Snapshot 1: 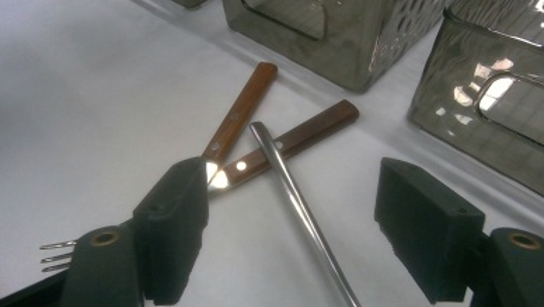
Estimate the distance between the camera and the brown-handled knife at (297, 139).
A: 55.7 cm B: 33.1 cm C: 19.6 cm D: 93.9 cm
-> C
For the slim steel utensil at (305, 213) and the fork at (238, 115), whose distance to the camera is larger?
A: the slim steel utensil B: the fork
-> B
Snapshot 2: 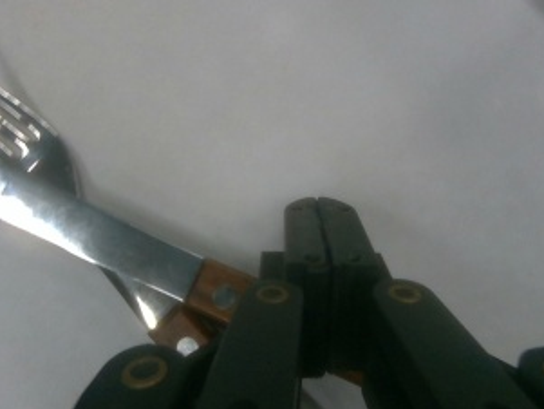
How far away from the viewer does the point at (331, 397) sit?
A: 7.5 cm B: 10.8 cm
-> B
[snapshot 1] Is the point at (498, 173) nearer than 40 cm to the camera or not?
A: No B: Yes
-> B
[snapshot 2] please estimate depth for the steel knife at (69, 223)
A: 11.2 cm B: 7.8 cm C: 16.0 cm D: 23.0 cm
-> A
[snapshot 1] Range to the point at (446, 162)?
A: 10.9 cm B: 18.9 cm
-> B
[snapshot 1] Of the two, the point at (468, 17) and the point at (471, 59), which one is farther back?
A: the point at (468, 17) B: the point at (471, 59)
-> A
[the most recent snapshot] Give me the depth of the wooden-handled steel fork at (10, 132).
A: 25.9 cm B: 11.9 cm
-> B
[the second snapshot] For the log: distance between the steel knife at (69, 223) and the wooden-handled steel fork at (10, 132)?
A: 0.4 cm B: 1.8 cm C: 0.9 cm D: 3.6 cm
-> D
